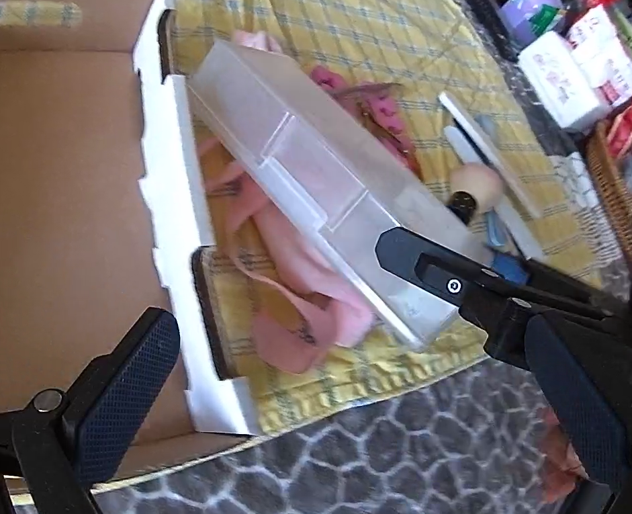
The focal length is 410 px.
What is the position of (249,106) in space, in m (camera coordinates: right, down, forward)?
(-0.036, -0.077, 0.204)

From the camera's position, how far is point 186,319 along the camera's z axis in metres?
0.176

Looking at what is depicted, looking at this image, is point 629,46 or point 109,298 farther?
point 629,46

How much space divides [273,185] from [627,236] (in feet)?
1.837

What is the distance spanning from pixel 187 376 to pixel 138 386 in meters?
0.097

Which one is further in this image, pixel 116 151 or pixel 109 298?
pixel 116 151

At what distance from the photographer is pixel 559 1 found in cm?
59.3

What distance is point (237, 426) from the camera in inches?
5.57

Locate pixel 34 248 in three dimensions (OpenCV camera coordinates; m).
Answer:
(-0.143, 0.001, 0.175)

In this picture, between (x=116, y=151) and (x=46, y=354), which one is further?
(x=116, y=151)

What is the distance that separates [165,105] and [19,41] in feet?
0.430

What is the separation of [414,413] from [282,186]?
0.169 meters

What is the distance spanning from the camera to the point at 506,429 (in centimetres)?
28.7

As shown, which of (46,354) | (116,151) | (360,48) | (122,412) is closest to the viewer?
(122,412)

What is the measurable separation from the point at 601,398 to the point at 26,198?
0.802 feet

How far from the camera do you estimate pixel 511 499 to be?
0.864 feet

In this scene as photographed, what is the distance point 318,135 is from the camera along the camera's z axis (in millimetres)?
193

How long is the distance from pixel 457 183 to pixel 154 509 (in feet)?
1.074

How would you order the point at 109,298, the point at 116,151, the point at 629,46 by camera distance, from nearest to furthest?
the point at 109,298 < the point at 116,151 < the point at 629,46

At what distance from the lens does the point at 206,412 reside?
0.545 ft

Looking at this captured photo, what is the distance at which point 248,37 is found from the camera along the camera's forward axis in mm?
261

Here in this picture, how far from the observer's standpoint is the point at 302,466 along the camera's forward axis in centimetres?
20.9

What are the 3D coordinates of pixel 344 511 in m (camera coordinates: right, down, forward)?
(0.013, 0.148, 0.207)
